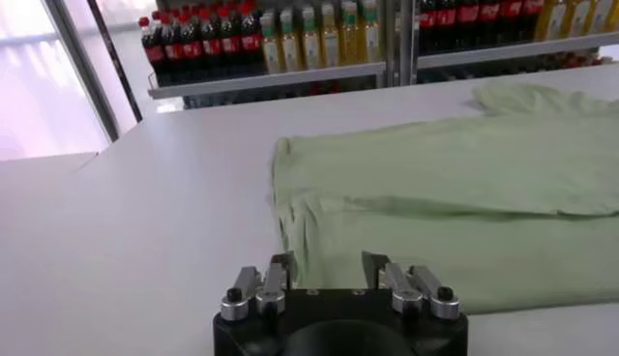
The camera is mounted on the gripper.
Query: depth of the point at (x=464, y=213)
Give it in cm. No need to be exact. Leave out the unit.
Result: 32
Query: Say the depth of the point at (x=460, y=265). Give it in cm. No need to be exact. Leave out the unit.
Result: 27
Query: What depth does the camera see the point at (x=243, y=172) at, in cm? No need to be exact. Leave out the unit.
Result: 45
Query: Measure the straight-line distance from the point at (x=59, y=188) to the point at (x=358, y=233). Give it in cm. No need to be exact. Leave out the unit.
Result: 45
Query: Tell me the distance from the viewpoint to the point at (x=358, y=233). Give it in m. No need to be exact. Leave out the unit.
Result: 0.31
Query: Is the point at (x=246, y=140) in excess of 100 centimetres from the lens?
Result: no
